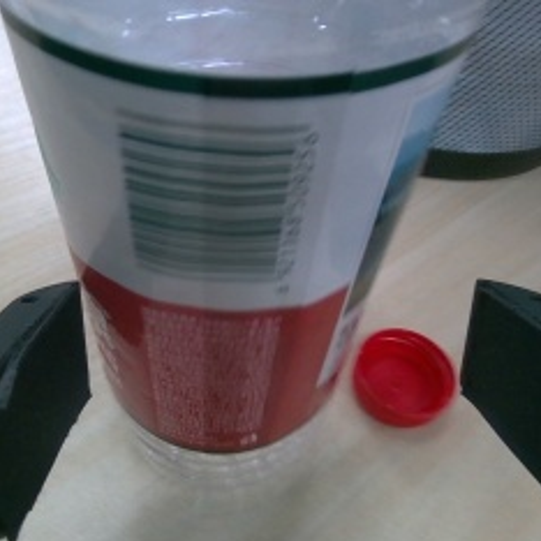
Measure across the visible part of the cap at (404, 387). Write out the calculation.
Physical size: about 3.3 cm
Opposite edges: (404, 329), (404, 426)
Apparent size = 426 - 329 = 97 px
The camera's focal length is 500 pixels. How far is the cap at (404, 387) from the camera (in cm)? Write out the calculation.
Distance = focal length * physical size / apparent size = 500 * 3.3 / 97 = 17.0 cm
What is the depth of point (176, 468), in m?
0.151
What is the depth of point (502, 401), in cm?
8.8
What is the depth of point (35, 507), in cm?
14.2
